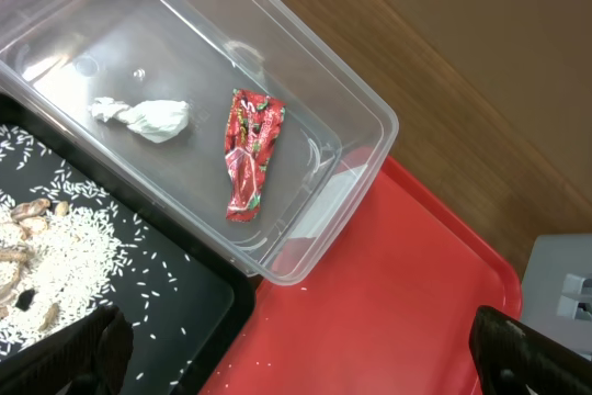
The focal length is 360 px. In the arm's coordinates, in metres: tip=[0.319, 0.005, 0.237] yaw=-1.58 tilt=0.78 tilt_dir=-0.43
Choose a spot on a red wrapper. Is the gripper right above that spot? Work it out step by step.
Red wrapper: pixel (258, 111)
Going straight down, the gripper lands at: (196, 296)
Error right in the picture ≈ 0.046 m
Error up in the picture ≈ 0.182 m
Picture right, in the arm's axes = (cos(yaw), sin(yaw)) = (cos(-1.58), sin(-1.58)) = (-0.009, -1.000)
Picture up, in the arm's axes = (-sin(yaw), cos(yaw)) = (1.000, -0.009)
Move = error right × picture right + error up × picture up = 0.046 × (-0.009, -1.000) + 0.182 × (1.000, -0.009) = (0.182, -0.048) m
New position = tip + move = (0.319, 0.005) + (0.182, -0.048) = (0.501, -0.043) m
Distance to move = √(0.182² + (-0.048)²) = 0.188 m
Lined up (within 0.02 m)? 0.188 ≥ 0.02, so no
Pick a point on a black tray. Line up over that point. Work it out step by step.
Black tray: pixel (208, 307)
Going straight down, the gripper lands at: (196, 296)
Error right in the picture ≈ 0.012 m
Error up in the picture ≈ -0.010 m
Picture right, in the arm's axes = (cos(yaw), sin(yaw)) = (cos(-1.58), sin(-1.58)) = (-0.009, -1.000)
Picture up, in the arm's axes = (-sin(yaw), cos(yaw)) = (1.000, -0.009)
Move = error right × picture right + error up × picture up = 0.012 × (-0.009, -1.000) + (-0.010) × (1.000, -0.009) = (-0.010, -0.012) m
New position = tip + move = (0.319, 0.005) + (-0.010, -0.012) = (0.309, -0.007) m
Distance to move = √((-0.010)² + (-0.012)²) = 0.016 m
Lined up to begin with (within 0.02 m)? 0.016 < 0.02, so yes
